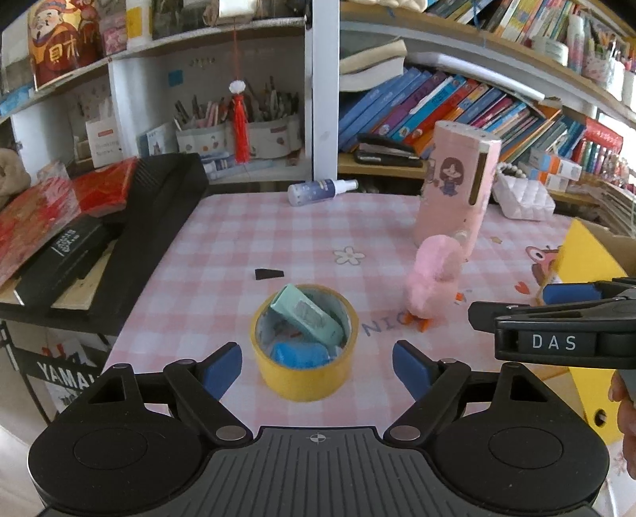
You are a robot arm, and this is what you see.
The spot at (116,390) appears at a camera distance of 7.4 cm.
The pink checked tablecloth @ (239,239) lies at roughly 38.6 cm from the camera.
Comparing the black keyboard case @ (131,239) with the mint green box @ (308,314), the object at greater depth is the black keyboard case.
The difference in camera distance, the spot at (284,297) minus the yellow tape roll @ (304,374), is 3.9 cm.
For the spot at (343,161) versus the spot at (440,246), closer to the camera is the spot at (440,246).
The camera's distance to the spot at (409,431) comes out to 6.0 cm.
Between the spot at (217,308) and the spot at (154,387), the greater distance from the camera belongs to the spot at (217,308).
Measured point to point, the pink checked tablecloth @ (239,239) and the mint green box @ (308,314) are 19.4 cm apart.
